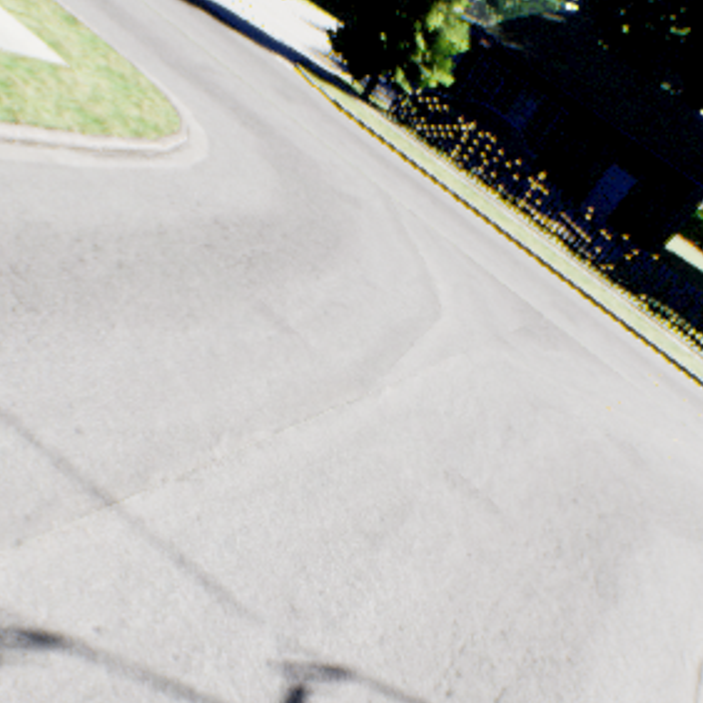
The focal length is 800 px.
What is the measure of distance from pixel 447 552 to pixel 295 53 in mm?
21373

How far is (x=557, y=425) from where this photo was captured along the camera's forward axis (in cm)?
1054

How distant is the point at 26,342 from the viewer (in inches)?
223

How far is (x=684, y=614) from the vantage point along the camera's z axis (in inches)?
315

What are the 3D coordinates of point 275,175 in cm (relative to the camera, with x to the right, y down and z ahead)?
(-120, -270, 1274)

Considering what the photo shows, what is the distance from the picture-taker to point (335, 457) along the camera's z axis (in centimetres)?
672

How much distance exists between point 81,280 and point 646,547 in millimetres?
6594

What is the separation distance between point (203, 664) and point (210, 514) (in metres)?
1.22

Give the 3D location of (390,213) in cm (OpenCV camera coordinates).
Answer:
(70, -249, 1500)

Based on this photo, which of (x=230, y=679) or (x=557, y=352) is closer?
(x=230, y=679)

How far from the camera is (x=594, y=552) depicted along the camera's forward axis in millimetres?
8056

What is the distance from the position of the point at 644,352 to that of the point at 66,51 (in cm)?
1296

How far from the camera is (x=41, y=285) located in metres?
6.40

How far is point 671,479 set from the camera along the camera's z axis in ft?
37.3

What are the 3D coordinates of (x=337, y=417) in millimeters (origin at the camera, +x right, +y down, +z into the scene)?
(-130, 637, 7339)

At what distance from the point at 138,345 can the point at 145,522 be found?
6.64ft

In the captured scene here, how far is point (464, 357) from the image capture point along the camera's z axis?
35.0 ft

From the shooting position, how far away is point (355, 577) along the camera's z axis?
553 cm

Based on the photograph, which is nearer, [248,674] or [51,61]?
[248,674]

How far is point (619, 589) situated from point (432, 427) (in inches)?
95.3

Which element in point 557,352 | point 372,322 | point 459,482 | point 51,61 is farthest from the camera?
point 557,352

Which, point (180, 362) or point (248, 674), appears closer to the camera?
point (248, 674)

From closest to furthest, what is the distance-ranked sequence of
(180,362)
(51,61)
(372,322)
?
(180,362) → (372,322) → (51,61)
